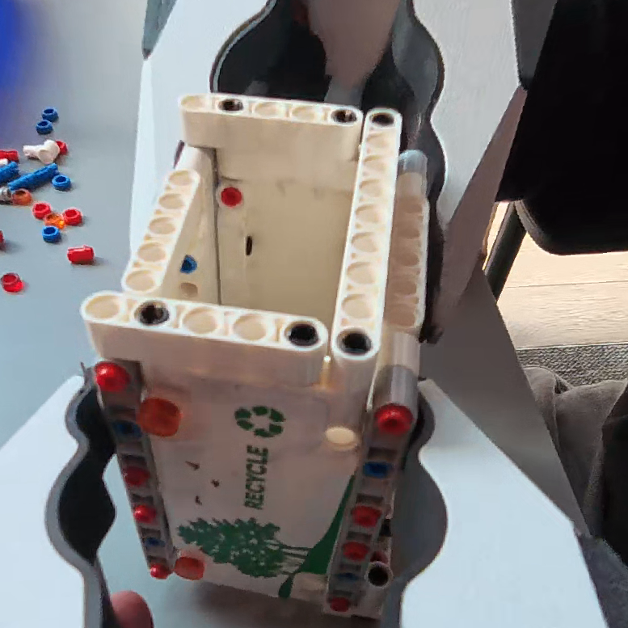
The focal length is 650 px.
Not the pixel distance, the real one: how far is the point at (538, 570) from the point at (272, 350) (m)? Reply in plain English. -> The vector from the point at (538, 570) to the point at (272, 350) has a length of 0.048 metres.
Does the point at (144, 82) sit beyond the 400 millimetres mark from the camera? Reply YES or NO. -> NO
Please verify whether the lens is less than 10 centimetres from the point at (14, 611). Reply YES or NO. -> YES
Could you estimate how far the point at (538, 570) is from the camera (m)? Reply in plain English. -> The camera is separated from the point at (538, 570) by 0.084 metres.
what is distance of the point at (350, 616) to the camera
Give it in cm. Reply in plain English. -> Measured from the camera, the point at (350, 616) is 15.3 centimetres away.
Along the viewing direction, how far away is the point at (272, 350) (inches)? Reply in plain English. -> The point at (272, 350) is at a depth of 3.9 inches.
